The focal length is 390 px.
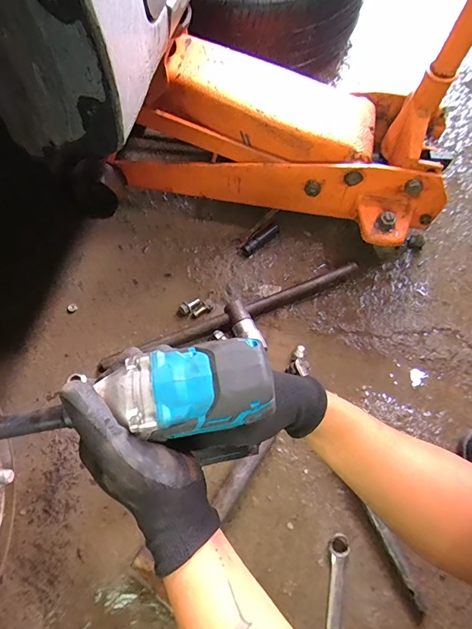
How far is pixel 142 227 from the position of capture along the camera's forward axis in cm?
74.8

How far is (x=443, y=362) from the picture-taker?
639 mm

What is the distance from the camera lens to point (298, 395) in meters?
0.33

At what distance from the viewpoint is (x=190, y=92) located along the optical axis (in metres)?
0.57

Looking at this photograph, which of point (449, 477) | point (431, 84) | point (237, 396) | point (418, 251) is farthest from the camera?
point (418, 251)

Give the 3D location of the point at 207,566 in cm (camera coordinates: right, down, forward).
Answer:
(-1.9, 17.1, 26.2)

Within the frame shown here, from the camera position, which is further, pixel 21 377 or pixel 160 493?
pixel 21 377

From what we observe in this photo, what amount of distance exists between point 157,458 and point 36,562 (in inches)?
16.34

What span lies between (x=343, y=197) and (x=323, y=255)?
4.23 inches

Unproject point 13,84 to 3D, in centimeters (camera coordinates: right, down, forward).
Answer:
(-19.0, -19.6, 32.9)

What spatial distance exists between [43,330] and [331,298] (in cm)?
49.9

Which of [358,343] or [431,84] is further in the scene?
[358,343]

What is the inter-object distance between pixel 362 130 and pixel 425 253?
248 millimetres

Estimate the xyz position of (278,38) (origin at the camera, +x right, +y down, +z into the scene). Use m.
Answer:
(0.083, -0.541, 0.757)

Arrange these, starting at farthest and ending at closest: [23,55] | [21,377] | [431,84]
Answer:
[21,377] → [431,84] → [23,55]

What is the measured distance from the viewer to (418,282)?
67.8 cm

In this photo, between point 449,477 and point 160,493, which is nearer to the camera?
point 160,493

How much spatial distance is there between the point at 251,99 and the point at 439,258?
44.4cm

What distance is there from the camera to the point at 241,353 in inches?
10.47

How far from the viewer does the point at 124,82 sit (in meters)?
0.31

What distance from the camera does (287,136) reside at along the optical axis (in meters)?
0.60

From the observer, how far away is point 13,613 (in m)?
0.50

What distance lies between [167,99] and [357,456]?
555 mm
